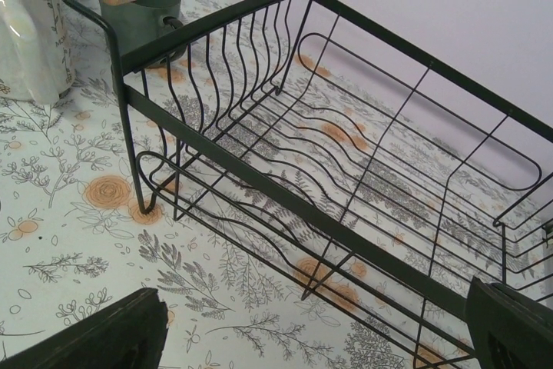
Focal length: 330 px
How far would my fingertips travel in a straight line to get to the handle located at 14,15? A rough figure will do. -> 35 centimetres
How far should I advance the hand so its fingertips are level with the dark mug? A rough figure will do. -> 35 centimetres
For the dark mug, what's the left/right correction for the gripper? A rough figure will do. -> left 21 centimetres
From the end effector's own viewpoint, up or down to point at the dark mug? -> up
